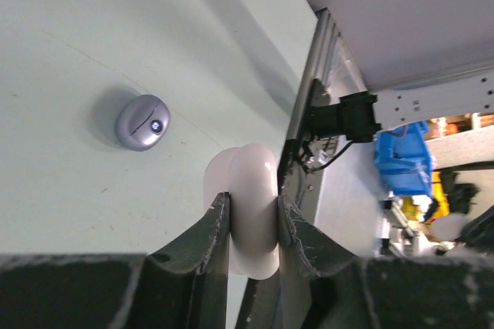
If you cut the photo in half but wanted to keep the purple-grey case at (142, 123), which half would you throw away, right or left? right
To spot the purple-grey case at (142, 123) near the beginning of an edge-to-edge sweep of the photo, should the sweep begin at the right or left edge? left
